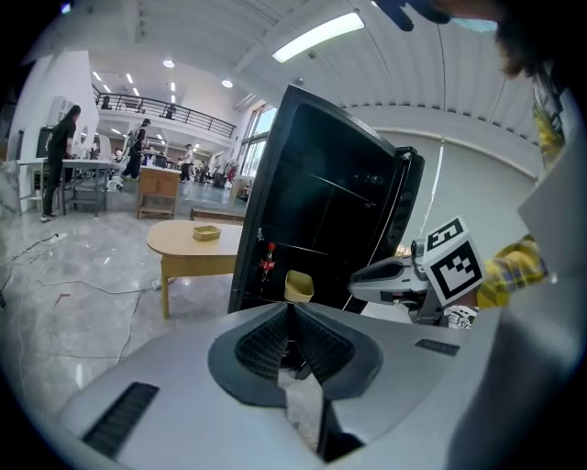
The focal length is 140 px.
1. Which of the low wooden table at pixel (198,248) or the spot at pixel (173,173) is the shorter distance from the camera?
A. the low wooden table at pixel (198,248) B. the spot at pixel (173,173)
A.
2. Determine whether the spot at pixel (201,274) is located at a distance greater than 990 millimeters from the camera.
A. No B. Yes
A.
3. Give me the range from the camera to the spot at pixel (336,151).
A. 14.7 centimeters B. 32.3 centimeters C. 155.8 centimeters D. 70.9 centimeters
B.
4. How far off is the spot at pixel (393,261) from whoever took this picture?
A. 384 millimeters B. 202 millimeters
B.
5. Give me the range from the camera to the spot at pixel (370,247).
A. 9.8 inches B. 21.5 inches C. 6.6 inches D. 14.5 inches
D.
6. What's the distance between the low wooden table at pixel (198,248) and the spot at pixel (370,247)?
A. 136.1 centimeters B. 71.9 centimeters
B.
